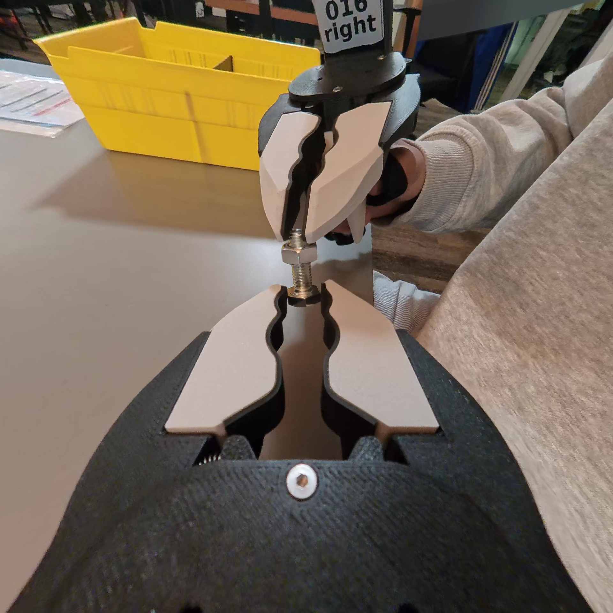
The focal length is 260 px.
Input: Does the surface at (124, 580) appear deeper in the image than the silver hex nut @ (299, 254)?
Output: no
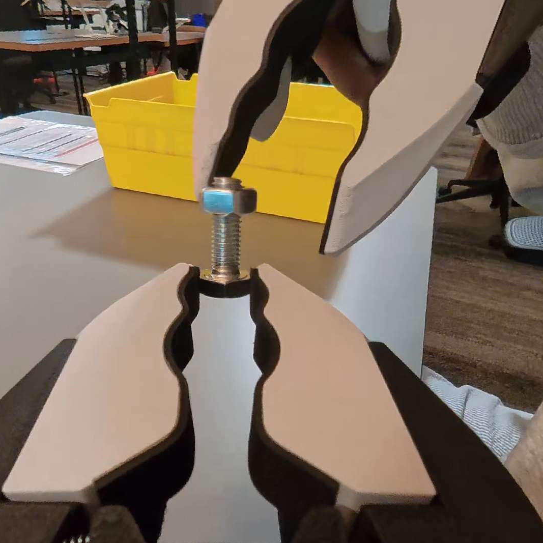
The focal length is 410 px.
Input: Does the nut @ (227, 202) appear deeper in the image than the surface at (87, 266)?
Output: no
